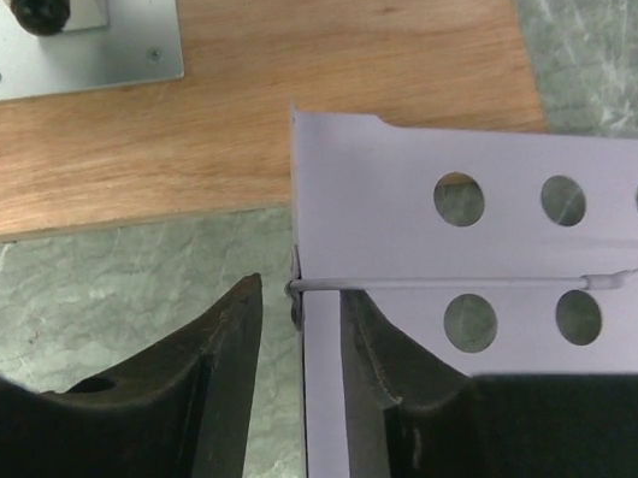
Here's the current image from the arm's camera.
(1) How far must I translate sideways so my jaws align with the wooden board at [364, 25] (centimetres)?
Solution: Right by 2.8 centimetres.
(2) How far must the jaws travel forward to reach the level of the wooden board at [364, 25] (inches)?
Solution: 6.4 inches.
